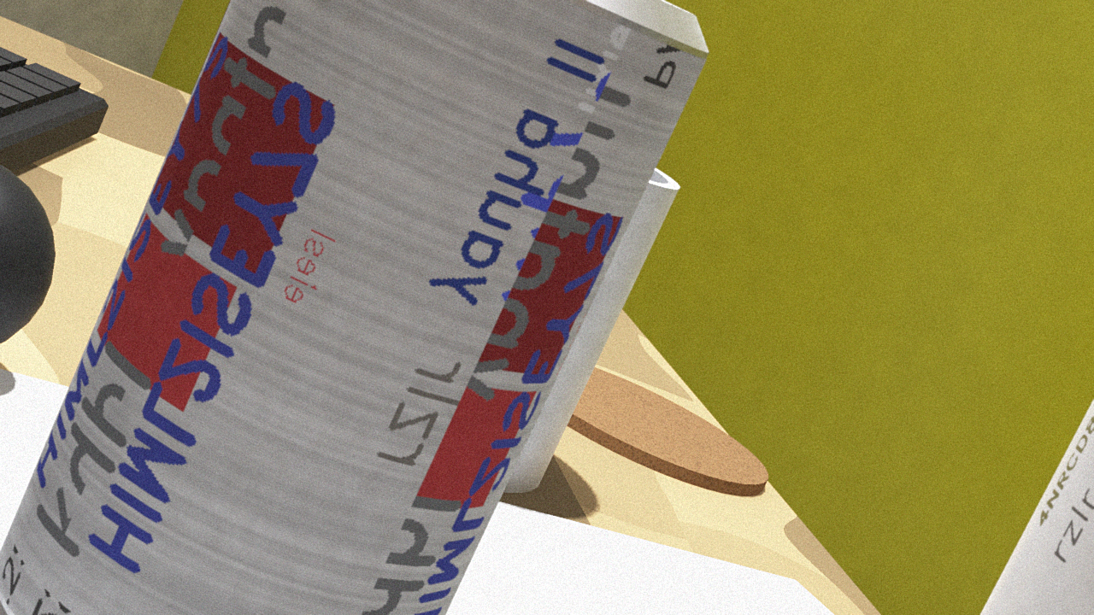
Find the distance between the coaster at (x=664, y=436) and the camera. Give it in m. 0.569 m
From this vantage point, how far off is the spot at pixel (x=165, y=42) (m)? 4.567 m
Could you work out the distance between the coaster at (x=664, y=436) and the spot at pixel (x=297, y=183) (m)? 0.332 m
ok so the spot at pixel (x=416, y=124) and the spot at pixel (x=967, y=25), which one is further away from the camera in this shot the spot at pixel (x=967, y=25)
